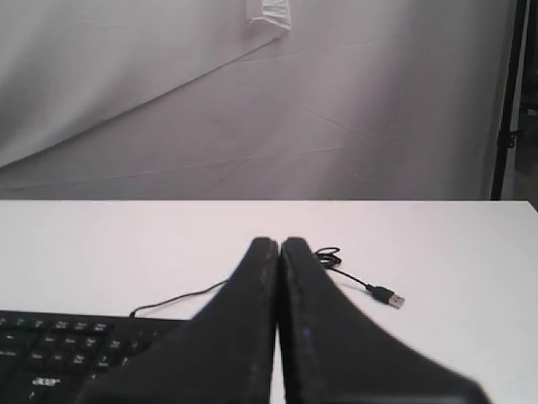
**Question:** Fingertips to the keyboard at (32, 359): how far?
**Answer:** Around 37.3 cm, I'd say.

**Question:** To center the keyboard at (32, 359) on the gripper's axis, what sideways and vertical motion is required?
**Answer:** Shift 20.4 cm to the left and 22.2 cm down.

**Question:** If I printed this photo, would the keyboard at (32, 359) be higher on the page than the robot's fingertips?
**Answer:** No.

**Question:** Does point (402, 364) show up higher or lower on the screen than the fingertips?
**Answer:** In the image, point (402, 364) appears lower than the fingertips.

